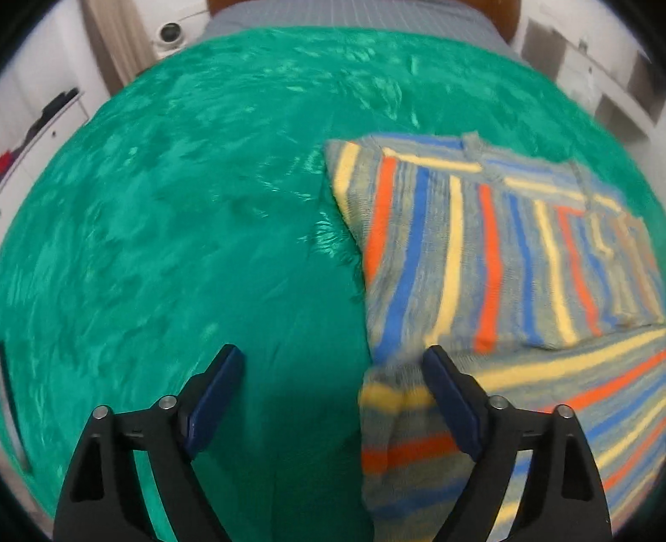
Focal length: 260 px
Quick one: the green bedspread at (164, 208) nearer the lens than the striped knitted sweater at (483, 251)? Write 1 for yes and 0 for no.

0

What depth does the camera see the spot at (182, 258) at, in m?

0.144 m

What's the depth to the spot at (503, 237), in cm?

14.4 cm

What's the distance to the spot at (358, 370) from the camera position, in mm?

114 mm

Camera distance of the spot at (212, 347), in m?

0.119 m

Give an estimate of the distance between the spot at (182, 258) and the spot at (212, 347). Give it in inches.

2.5 in

